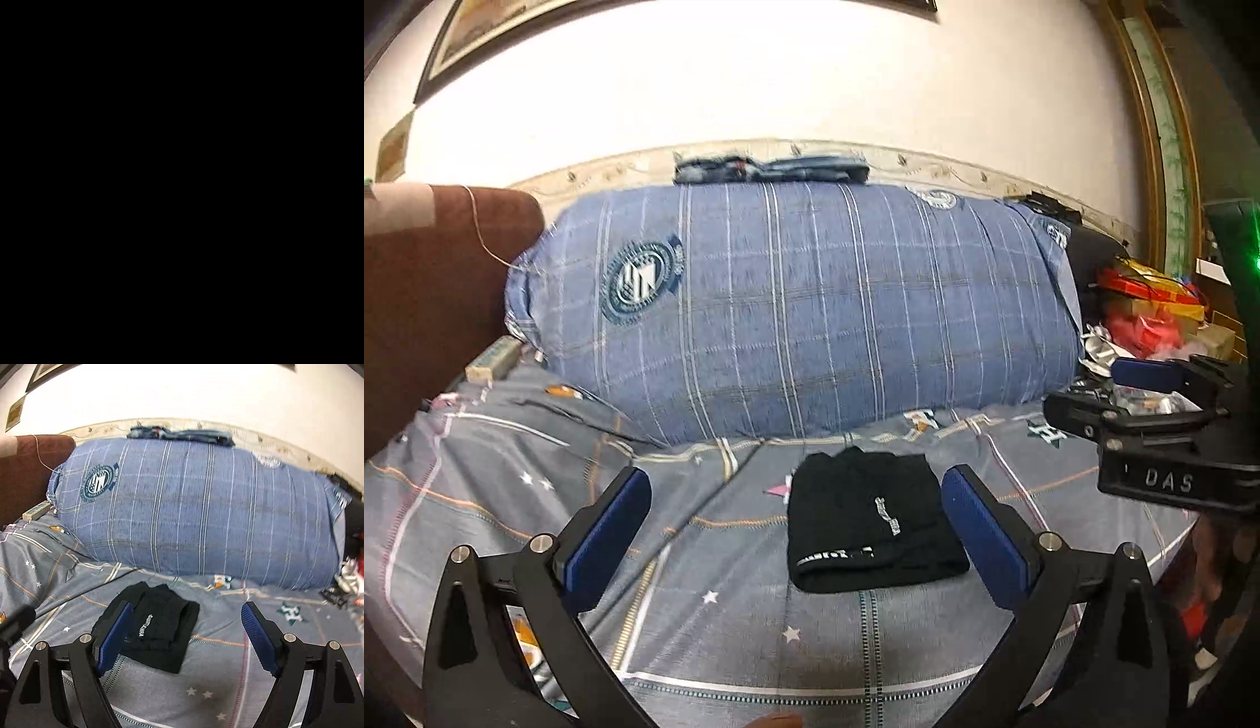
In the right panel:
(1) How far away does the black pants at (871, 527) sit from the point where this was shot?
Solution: ~0.313 m
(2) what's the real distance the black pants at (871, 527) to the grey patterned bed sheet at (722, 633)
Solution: ~0.179 m
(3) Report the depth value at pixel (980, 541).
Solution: ~0.083 m
